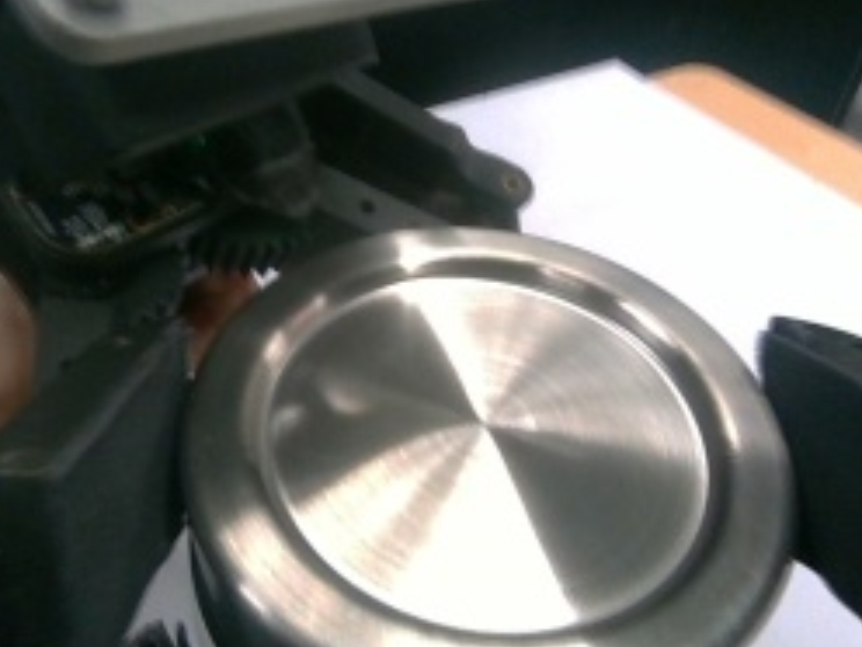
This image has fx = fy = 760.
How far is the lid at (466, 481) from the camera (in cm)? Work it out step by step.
Physical span ~ 6.4 cm
Edge pixels: (185, 481), (787, 481)
Span in pixels = 787 - 185 = 602 px
Depth = focal length * physical span / span in pixels = 760 * 6.4 / 602 = 8.1 cm
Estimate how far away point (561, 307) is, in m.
0.096
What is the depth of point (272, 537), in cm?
7.3
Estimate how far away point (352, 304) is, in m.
0.093
